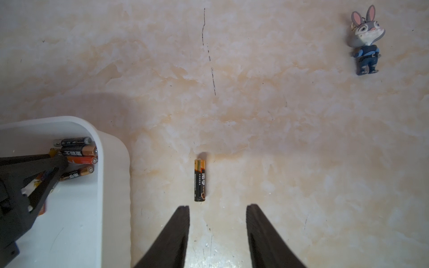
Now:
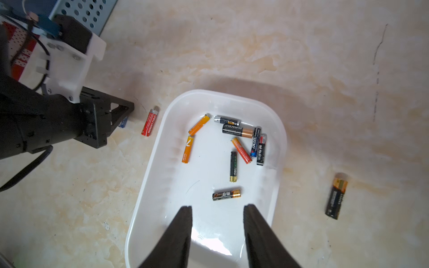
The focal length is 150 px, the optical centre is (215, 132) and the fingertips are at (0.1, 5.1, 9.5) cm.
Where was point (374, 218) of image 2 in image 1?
[237, 182]
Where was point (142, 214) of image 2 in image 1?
out of view
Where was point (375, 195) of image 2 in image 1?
[233, 160]
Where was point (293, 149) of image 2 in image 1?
[155, 148]
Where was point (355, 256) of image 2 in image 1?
[231, 226]
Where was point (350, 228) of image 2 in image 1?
[221, 202]
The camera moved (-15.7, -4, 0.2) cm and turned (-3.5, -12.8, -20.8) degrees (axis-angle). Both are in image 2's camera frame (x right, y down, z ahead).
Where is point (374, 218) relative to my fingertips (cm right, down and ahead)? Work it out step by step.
Match in image 1: (237, 182)
Lens distortion: small
With the camera's turn undone = (237, 182) rotated by (3.5, 12.8, 20.8) degrees = (253, 185)
Parallax in x = 253 − 374 = -121 px
Pixels from centre = 253 − 215 = 38 px
Depth = (focal length × move right − pixels from centre × move ahead) ÷ parallax = (150 × (-15.7) − 38 × 0.2) ÷ (-121) = (-2355 − 7.6) ÷ (-121) = -2362.6 ÷ (-121) = 19.5 cm
Right of the camera ≈ 20.7 cm
Down from the camera ≈ 10.4 cm
Offset = (right, down, depth) − fingertips = (20.7, 10.4, 19.5) − (0.1, 5.1, 9.5) = (20.6, 5.3, 10.0) cm
If I closed now, would that point be between the fingertips? no
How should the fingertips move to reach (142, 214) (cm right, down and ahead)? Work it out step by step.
Match in image 1: out of view, so can't triangulate
Estimated depth ≈ 21.6 cm
Right of the camera ≈ -10.6 cm
Down from the camera ≈ 11.1 cm
Offset = (right, down, depth) − fingertips = (-10.6, 11.1, 21.6) − (0.1, 5.1, 9.5) = (-10.7, 6.0, 12.1) cm
If I closed now, would that point be between the fingertips? no
